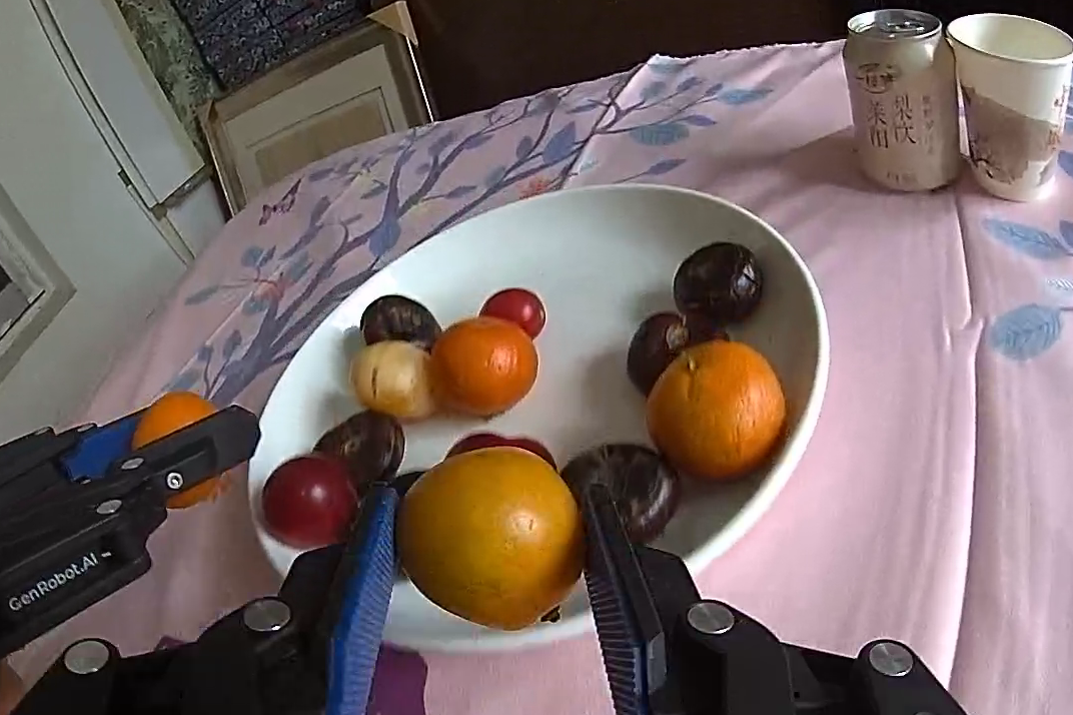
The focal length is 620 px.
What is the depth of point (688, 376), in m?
0.188
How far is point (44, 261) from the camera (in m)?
1.118
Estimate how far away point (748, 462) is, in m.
0.177
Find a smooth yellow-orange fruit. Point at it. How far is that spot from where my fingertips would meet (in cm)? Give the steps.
Where the fingertips would meet: at (496, 516), depth: about 12.9 cm
Smooth yellow-orange fruit: at (489, 528), depth: about 10.7 cm
Ahead = object depth - fingertip depth = 10.7 - 12.9 = -2.2 cm
Right of the fingertips: about -0.1 cm
Down from the fingertips: about -0.4 cm
Total distance = sqrt(ahead^2 + right^2 + down^2) = sqrt((-2.2)^2 + (-0.1)^2 + (-0.4)^2) = 2.2 cm
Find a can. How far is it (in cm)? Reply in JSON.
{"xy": [896, 53], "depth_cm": 22.6}
